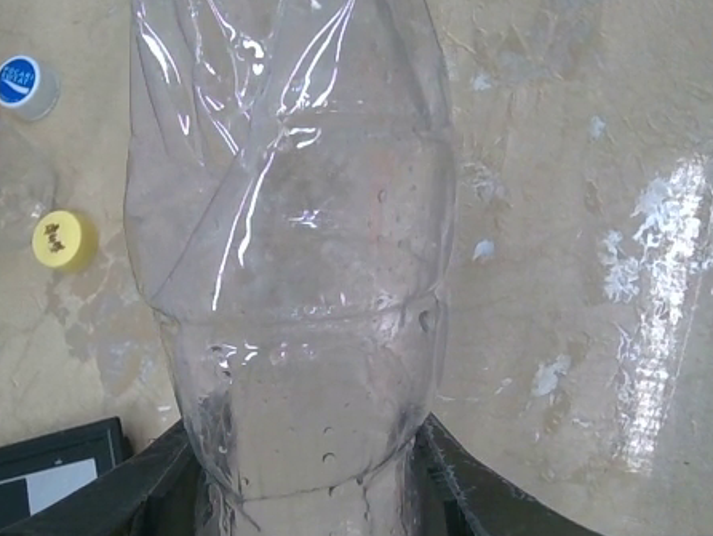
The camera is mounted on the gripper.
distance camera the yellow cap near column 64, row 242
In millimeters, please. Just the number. 304
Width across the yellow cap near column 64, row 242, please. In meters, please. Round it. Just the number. 0.03
